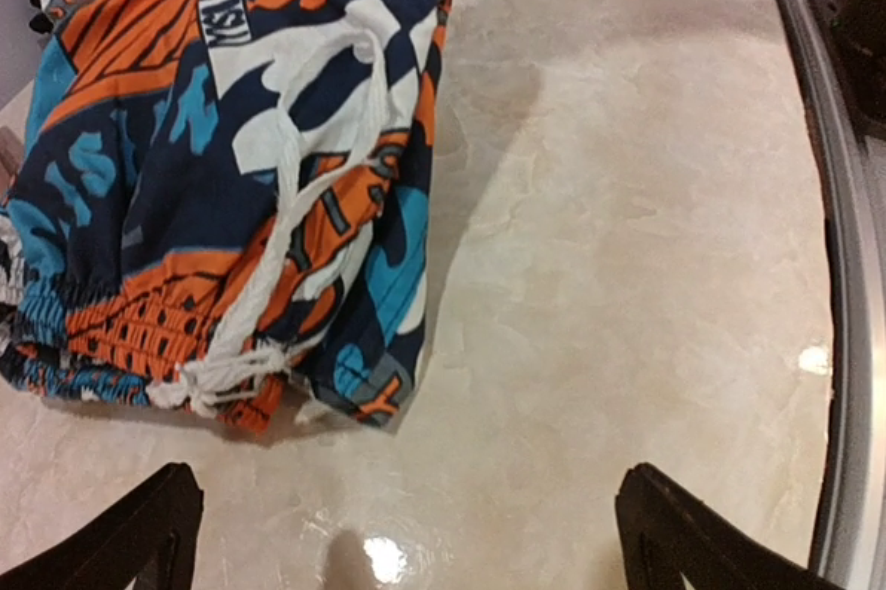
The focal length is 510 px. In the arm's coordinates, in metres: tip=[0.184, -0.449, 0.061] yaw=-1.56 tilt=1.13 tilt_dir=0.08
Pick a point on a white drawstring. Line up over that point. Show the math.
White drawstring: pixel (284, 234)
Where the gripper would land: (437, 533)
Gap right in the image ≈ -0.032 m
Gap up in the image ≈ 0.069 m
Image right, in the arm's axes = (cos(yaw), sin(yaw)) = (cos(-1.56), sin(-1.56)) = (0.011, -1.000)
Image up, in the arm's axes = (-sin(yaw), cos(yaw)) = (1.000, 0.011)
Move = gap right · image right + gap up · image up = -0.032 · (0.011, -1.000) + 0.069 · (1.000, 0.011) = (0.069, 0.033) m
Target = tip + move = (0.184, -0.449) + (0.069, 0.033) = (0.253, -0.416) m
Length of the move = √(0.069² + 0.033²) = 0.076 m
Lined up already (within 0.02 m)? 0.076 ≥ 0.02, so no
